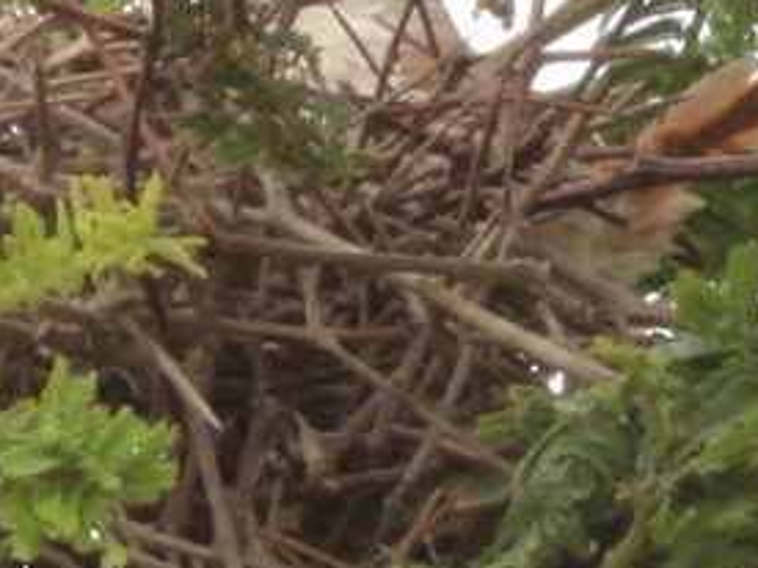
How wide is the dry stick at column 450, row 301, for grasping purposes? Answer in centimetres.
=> It measures about 0.4 cm.
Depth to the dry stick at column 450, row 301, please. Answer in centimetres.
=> 80.1 cm or so.
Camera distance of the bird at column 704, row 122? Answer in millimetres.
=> I'd estimate 858 mm.
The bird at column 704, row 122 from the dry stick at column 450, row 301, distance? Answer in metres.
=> Around 0.089 m, point to point.
